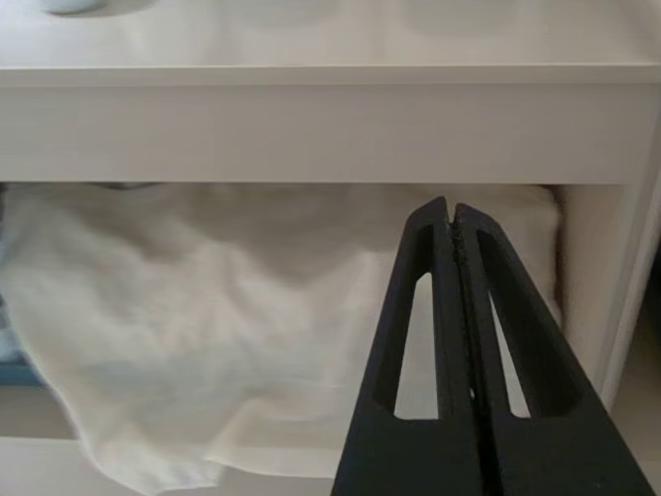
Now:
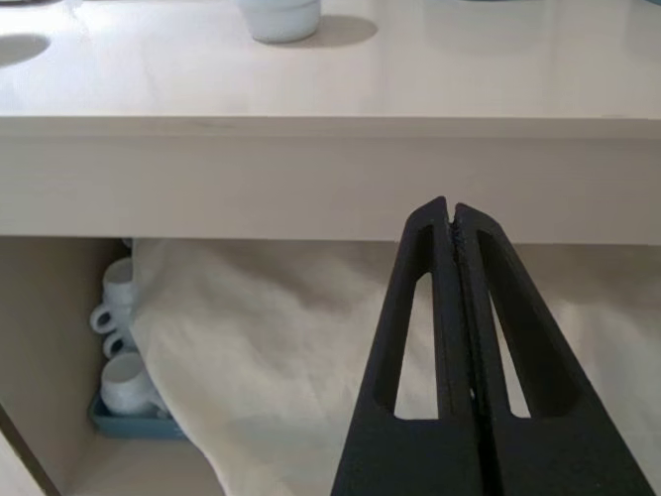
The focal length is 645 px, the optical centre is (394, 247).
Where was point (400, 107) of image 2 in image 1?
[129, 62]
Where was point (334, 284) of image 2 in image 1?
[171, 238]
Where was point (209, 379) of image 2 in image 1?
[63, 326]
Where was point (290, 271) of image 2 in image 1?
[137, 229]
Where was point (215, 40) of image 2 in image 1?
[14, 12]
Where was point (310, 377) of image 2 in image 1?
[151, 323]
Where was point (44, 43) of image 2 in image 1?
out of view
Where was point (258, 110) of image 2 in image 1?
[10, 66]
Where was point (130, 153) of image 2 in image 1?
out of view
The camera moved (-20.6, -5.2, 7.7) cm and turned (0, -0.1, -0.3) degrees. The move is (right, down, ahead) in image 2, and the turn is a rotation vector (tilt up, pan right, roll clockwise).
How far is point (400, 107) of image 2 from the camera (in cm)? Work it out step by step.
Match in image 1: (129, 62)
Lens distortion: small
Corrected for the turn = (129, 62) rotated by (0, 0.1, 0.3) degrees = (131, 61)
Parallax in x = 131 − 400 = -269 px
Pixels from centre = 131 − 394 = -263 px
Depth = (focal length × move right − pixels from centre × move ahead) / parallax = (645 × (-20.6) − (-263) × 7.7) / (-269) = (-13287 − (-2025.1)) / (-269) = -11261.9 / (-269) = 41.9 cm
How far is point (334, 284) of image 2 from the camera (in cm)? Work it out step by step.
Match in image 1: (171, 238)
Lens distortion: small
Corrected for the turn = (171, 238) rotated by (0, 0.1, 0.3) degrees = (172, 237)
Parallax in x = 172 − 334 = -162 px
Pixels from centre = 172 − 394 = -222 px
Depth = (focal length × move right − pixels from centre × move ahead) / parallax = (645 × (-20.6) − (-222) × 7.7) / (-162) = (-13287 − (-1709.4)) / (-162) = -11577.6 / (-162) = 71.5 cm
